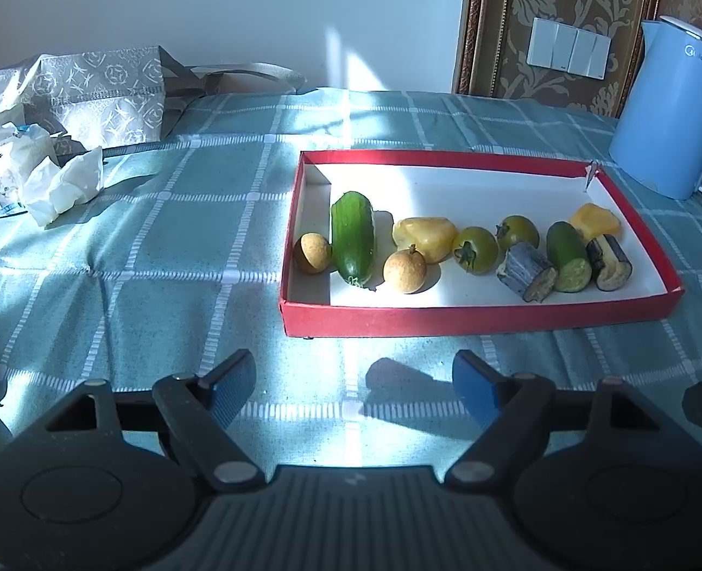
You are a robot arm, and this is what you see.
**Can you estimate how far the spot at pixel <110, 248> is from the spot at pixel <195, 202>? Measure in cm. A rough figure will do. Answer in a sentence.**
Going straight from the spot at pixel <195, 202> to the spot at pixel <110, 248> covers 9 cm.

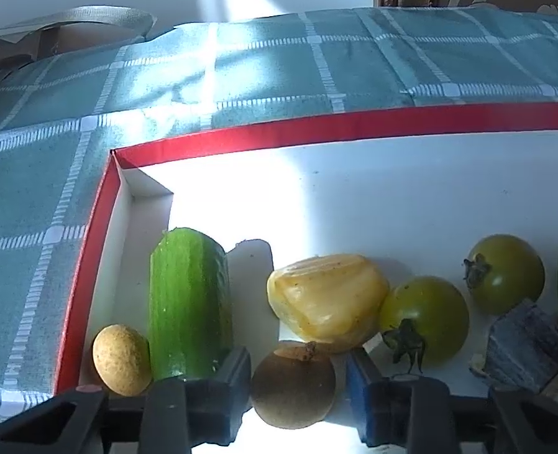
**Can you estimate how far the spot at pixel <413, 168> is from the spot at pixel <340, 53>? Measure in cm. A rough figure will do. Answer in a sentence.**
Going straight from the spot at pixel <340, 53> to the spot at pixel <413, 168> covers 17 cm.

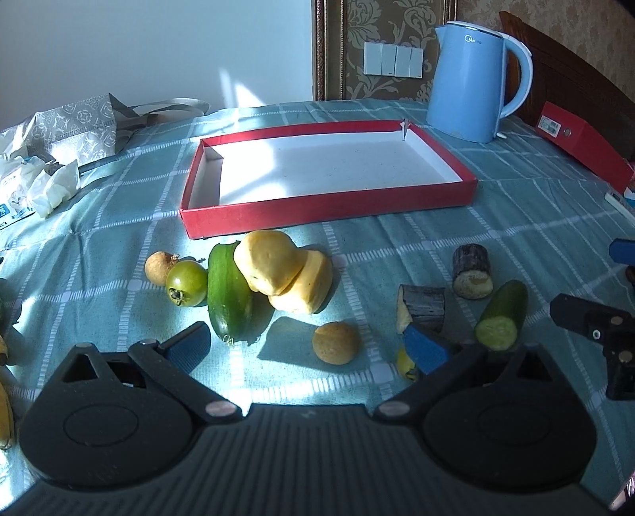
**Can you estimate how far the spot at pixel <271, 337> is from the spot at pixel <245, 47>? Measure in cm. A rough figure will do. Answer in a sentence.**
Going straight from the spot at pixel <245, 47> to the spot at pixel <271, 337> covers 71 cm.

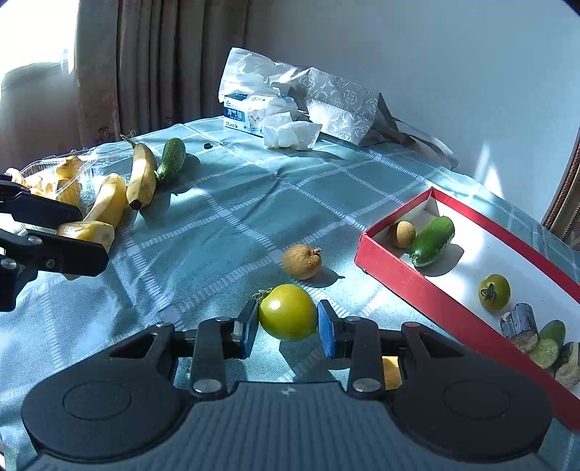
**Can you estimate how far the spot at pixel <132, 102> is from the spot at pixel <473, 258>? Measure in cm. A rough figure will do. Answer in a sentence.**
Going straight from the spot at pixel <473, 258> to the spot at pixel <132, 102> covers 104 cm.

